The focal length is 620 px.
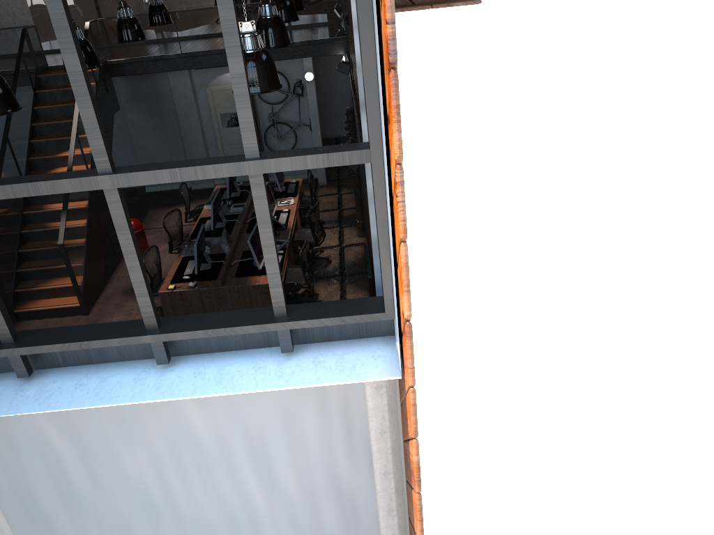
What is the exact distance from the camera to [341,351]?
309 cm

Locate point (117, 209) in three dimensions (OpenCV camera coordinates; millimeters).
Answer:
(-1035, -252, 2672)

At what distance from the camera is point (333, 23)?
11.5m

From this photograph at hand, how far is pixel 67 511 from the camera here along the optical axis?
4034mm

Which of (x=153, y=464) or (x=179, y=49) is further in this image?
(x=179, y=49)

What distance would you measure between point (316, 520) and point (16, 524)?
1972 millimetres

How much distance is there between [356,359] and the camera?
3024 mm

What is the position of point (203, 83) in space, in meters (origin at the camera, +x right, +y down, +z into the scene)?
(-3.33, -4.00, 13.40)

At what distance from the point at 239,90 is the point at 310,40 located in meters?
9.84

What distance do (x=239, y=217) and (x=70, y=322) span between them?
10.5 feet

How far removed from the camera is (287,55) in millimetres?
11830

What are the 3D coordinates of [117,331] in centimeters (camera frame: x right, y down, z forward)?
(-115, 31, 298)

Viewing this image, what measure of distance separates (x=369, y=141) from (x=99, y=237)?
917cm

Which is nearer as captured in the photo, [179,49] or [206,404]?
[206,404]

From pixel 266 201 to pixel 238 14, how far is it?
988 centimetres

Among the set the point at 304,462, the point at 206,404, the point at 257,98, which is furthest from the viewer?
the point at 257,98

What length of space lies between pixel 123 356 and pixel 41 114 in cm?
963

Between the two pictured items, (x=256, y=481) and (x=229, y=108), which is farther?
(x=229, y=108)

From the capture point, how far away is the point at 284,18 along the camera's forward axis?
360 inches

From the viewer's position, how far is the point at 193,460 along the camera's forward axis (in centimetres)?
386

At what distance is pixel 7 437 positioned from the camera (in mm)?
3711

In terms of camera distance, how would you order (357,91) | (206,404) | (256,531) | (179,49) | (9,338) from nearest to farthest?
(9,338)
(206,404)
(256,531)
(357,91)
(179,49)

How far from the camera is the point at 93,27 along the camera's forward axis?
11.2 m
